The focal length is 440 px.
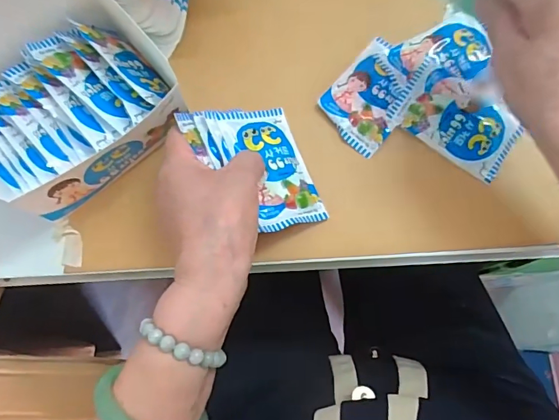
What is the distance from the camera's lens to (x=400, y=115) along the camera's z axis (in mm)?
370

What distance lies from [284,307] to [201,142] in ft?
0.99

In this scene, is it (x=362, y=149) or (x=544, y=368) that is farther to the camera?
(x=544, y=368)

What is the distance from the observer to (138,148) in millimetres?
337

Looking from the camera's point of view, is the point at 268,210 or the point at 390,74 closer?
the point at 268,210

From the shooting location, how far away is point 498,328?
20.34 inches

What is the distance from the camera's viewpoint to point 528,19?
0.25 m

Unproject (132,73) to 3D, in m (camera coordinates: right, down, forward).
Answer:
(-0.112, -0.103, 0.330)

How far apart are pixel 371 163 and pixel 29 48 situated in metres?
0.28

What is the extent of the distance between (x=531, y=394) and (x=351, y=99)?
348 millimetres

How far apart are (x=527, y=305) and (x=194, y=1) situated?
0.87 m

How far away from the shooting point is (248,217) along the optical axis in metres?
0.27

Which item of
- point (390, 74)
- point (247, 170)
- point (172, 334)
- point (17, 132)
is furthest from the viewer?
point (390, 74)

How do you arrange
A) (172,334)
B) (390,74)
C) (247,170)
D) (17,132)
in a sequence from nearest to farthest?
(172,334) < (247,170) < (17,132) < (390,74)

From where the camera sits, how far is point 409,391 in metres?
0.37

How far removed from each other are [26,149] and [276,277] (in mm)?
333

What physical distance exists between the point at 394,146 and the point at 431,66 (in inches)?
3.17

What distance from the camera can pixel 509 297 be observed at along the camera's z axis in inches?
36.84

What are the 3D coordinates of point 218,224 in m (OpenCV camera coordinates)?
(-0.038, 0.009, 0.268)

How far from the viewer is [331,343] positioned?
1.874ft

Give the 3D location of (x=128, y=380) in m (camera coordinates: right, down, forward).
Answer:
(-0.090, 0.102, 0.261)

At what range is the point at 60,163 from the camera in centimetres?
32.5

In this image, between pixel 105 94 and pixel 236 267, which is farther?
pixel 105 94
